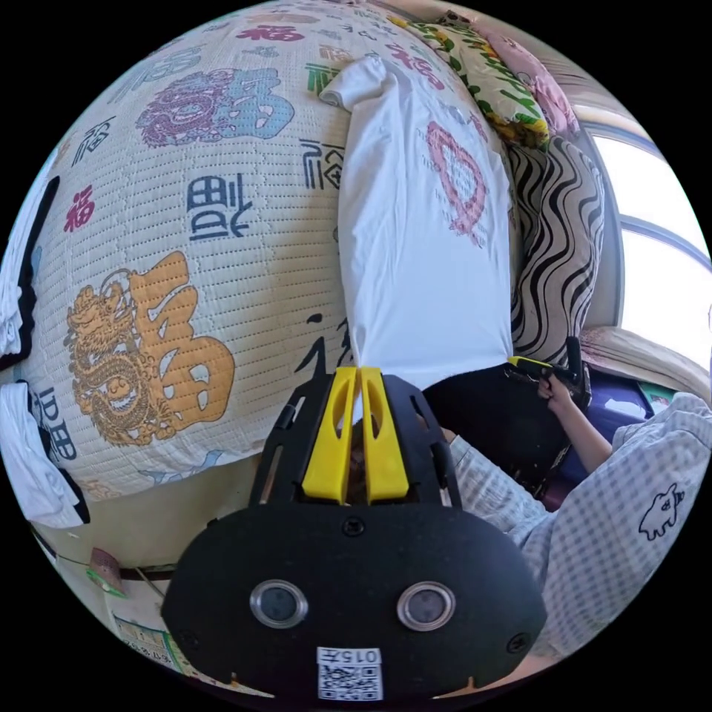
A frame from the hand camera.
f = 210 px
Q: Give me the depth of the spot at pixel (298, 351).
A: around 22.7 cm
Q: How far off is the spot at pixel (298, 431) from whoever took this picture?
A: around 8.0 cm
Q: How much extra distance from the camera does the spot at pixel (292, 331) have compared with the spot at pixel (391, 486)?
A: around 15.5 cm
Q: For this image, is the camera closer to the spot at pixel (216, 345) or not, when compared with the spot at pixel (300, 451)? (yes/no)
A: no
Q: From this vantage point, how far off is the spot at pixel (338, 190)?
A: around 19.1 cm
